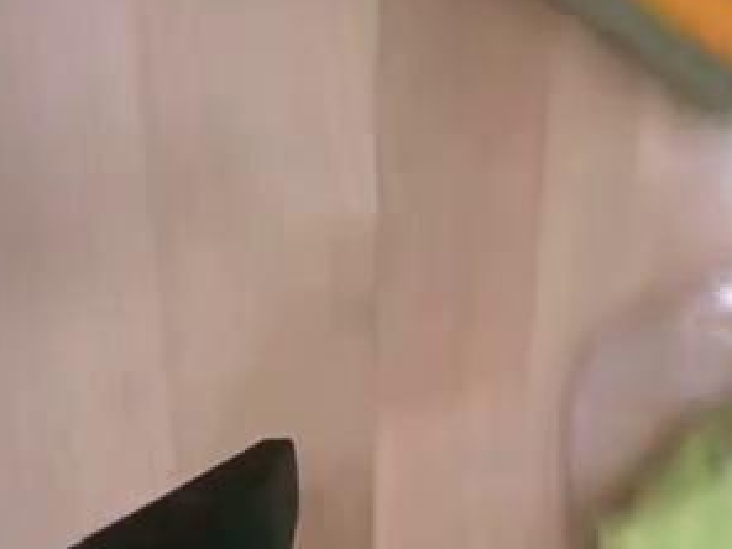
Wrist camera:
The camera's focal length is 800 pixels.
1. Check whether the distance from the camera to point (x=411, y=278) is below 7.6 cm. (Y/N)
N
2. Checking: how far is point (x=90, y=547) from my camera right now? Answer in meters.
0.077 m
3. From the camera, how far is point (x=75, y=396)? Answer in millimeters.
160 mm
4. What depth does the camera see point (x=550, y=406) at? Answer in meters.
0.218 m
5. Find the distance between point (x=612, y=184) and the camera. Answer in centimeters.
21.0 cm
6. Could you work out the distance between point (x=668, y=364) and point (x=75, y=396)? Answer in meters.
0.165 m
